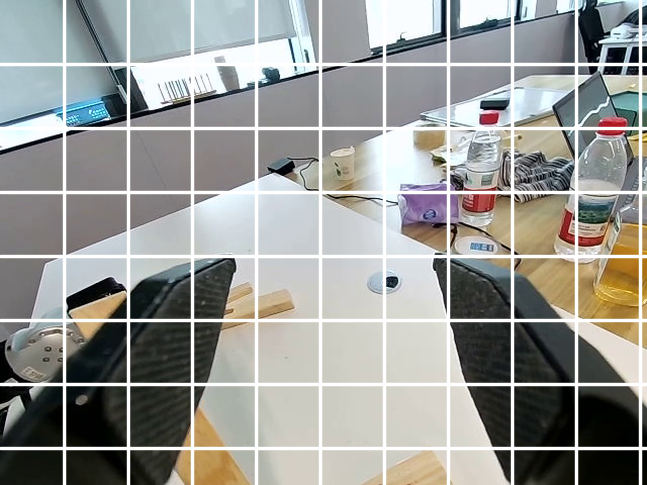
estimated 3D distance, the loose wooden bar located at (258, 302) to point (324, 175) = 63 cm
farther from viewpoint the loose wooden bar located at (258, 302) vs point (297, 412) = the loose wooden bar located at (258, 302)
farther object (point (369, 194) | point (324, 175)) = point (324, 175)
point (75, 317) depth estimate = 23 cm
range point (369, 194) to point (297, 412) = 63 cm
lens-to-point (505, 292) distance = 7 cm
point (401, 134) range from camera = 128 cm
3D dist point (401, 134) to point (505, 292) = 133 cm
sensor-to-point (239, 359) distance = 46 cm
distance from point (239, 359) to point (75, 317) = 26 cm
